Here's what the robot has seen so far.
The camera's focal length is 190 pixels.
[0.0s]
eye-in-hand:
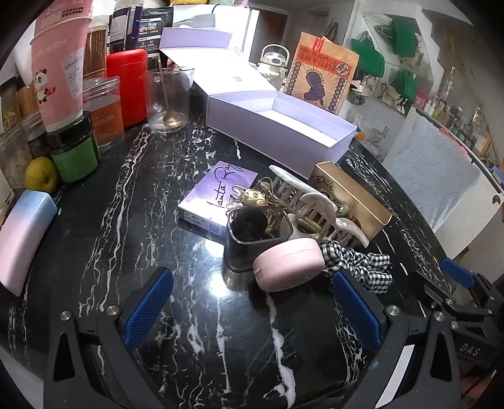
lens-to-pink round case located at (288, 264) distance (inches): 4.4
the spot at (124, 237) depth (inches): 5.9
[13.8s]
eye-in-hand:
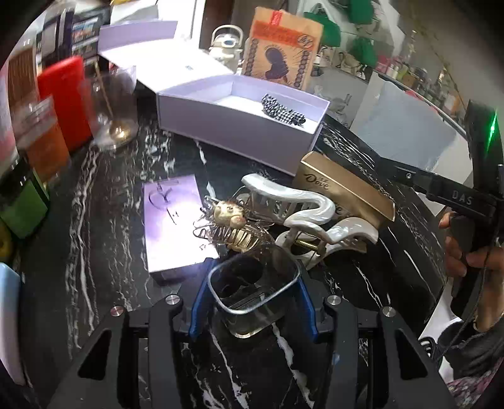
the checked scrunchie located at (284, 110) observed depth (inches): 12.2
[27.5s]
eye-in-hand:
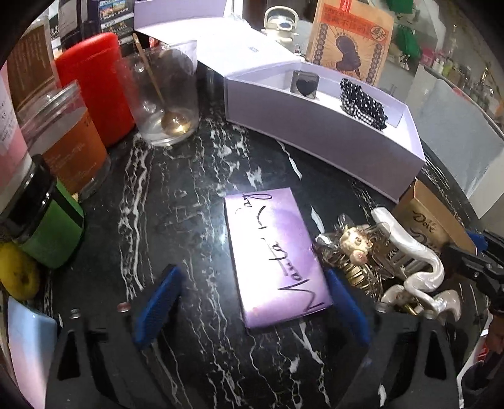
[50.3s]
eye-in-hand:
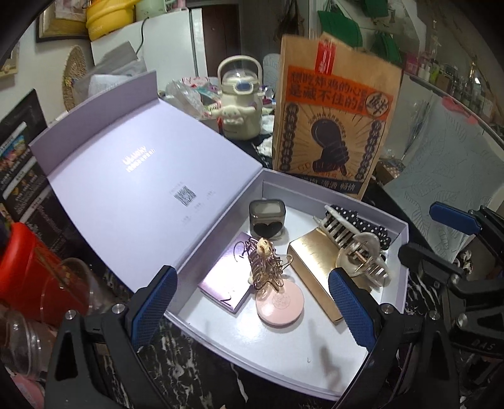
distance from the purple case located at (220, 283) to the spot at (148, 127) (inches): 9.0
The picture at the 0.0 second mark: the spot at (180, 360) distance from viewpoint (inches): 3.7
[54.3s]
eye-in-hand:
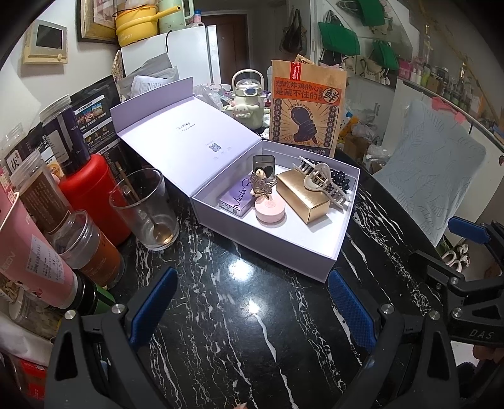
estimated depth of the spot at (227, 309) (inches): 8.8
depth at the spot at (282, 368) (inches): 6.6
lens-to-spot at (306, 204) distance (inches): 11.3
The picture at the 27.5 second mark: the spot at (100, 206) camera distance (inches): 5.6
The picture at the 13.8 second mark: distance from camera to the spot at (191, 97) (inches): 11.0
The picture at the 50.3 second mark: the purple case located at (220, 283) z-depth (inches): 7.9
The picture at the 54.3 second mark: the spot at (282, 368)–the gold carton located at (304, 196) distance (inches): 9.8
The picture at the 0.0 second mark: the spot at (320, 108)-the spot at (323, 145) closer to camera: spot at (323, 145)
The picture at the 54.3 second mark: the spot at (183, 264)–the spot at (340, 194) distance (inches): 11.3
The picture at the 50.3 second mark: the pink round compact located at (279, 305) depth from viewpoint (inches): 6.9
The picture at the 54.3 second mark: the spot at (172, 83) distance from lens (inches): 13.3
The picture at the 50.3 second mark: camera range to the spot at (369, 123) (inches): 7.6
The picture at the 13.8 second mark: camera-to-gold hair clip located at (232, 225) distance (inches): 4.6
